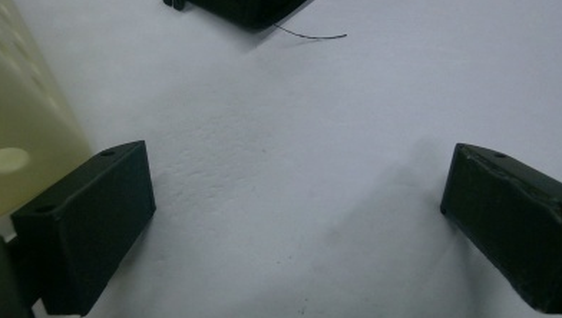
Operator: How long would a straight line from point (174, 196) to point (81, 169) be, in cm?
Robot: 3.2 centimetres
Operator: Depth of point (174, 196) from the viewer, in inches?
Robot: 3.9 inches
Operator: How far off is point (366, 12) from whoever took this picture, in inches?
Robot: 5.4 inches
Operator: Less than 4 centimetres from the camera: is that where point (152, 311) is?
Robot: no
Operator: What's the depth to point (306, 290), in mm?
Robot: 88 millimetres
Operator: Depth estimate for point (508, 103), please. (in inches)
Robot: 4.7 inches
